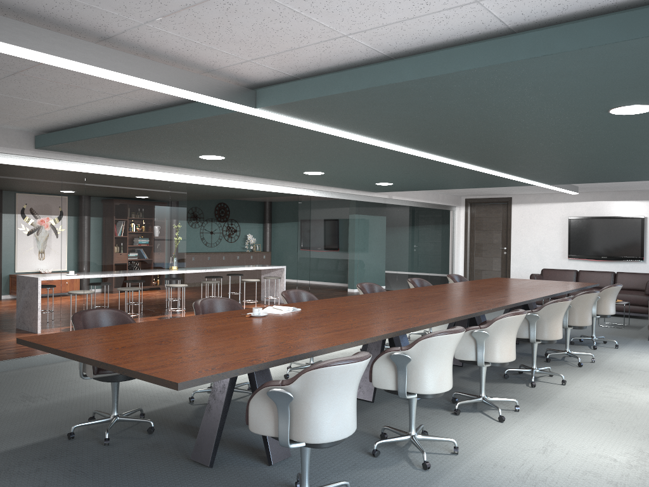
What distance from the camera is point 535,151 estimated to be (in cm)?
486

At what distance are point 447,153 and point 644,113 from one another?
1.91 metres

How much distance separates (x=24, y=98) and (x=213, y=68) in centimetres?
166

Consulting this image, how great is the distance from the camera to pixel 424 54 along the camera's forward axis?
269 centimetres

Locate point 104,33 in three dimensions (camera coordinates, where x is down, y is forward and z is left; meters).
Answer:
(-0.97, 2.60, 1.02)

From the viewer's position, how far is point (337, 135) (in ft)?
13.7

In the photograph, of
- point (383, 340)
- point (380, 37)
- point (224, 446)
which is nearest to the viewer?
point (380, 37)

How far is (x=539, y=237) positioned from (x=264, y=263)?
7.29 m

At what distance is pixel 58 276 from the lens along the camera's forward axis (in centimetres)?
550

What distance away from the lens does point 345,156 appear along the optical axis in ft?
17.7

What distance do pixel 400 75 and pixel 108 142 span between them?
2954mm

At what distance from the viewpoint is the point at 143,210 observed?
6.23 metres

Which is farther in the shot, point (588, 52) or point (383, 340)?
point (383, 340)

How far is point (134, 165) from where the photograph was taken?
602cm

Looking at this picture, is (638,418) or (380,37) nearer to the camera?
(380,37)

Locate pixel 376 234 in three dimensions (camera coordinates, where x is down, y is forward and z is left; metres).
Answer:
(-0.15, 9.93, -0.92)

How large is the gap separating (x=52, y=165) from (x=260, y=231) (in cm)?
1054

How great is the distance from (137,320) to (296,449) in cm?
345

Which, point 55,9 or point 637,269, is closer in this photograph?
point 55,9

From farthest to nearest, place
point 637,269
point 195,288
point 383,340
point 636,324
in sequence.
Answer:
point 195,288
point 637,269
point 636,324
point 383,340

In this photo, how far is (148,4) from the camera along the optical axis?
7.45 feet

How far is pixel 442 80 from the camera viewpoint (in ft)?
8.97

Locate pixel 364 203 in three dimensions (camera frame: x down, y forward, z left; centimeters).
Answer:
(-68, 960, -68)
